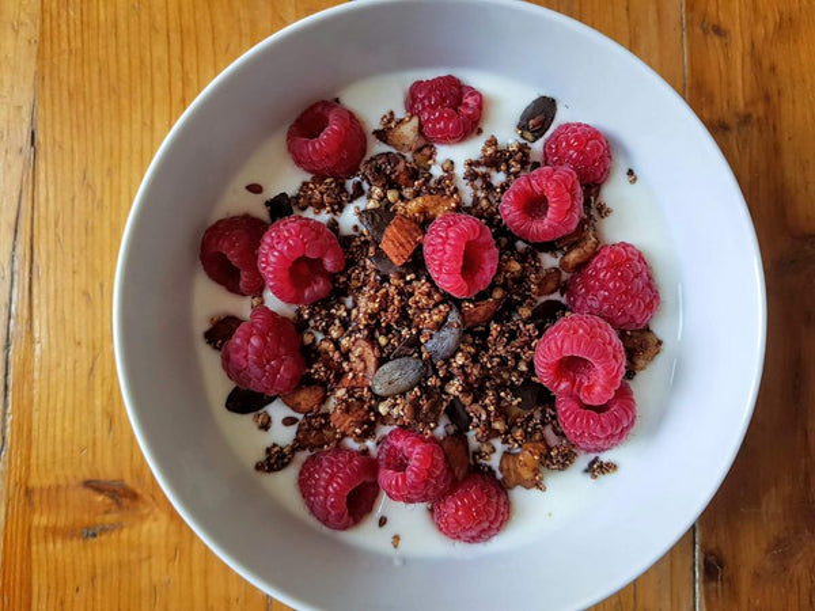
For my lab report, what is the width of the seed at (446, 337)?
It measures about 0.6 cm.

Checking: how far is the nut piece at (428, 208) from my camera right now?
Estimated at 26.6 cm.

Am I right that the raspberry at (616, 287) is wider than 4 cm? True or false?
False

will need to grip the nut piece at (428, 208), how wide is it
Probably around 0.6 cm.

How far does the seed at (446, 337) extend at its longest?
Maybe 1.3 cm.

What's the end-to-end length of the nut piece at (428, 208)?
1.4 cm, roughly.

